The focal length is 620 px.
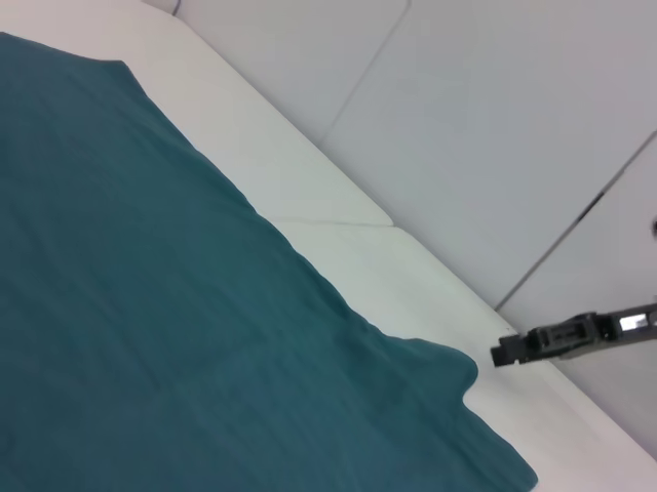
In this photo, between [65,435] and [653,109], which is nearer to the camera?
[65,435]

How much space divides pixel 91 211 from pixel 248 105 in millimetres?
519

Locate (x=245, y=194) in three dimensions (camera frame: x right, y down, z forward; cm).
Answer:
(-7.8, -5.8, 64.7)

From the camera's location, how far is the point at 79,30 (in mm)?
746

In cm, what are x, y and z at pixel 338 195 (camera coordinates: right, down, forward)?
(2.2, -7.4, 84.1)

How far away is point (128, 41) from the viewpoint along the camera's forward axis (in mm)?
826

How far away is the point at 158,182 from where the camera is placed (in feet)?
1.79

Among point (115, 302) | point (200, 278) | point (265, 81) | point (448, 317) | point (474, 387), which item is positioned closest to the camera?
point (115, 302)

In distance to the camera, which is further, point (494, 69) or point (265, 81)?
point (265, 81)

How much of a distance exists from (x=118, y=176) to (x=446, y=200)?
19.53 inches

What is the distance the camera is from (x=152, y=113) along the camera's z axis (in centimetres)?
66.1

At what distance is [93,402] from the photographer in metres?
0.31

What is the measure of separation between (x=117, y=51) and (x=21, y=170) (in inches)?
14.99

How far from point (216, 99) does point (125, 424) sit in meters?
0.61

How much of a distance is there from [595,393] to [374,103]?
495mm

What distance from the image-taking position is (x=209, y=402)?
1.187 feet

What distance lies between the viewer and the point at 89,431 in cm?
29.7

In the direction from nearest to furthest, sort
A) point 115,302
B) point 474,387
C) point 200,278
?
point 115,302
point 200,278
point 474,387

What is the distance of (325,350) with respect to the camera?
484 mm

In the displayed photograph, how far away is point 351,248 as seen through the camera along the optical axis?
0.71 metres

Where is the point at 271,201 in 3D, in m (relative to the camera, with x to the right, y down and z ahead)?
(-0.054, -0.053, 0.675)

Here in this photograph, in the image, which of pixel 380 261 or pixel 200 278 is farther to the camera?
pixel 380 261

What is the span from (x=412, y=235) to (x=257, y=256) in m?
0.41
